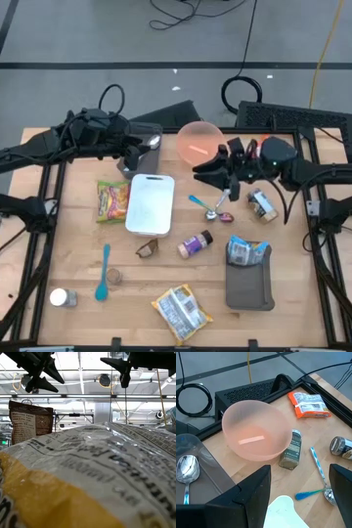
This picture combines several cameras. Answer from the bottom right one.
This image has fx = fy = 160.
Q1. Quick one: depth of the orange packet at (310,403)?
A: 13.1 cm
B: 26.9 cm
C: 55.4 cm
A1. C

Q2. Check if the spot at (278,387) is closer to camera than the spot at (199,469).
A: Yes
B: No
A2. B

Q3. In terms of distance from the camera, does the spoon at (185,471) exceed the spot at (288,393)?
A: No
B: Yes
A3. A

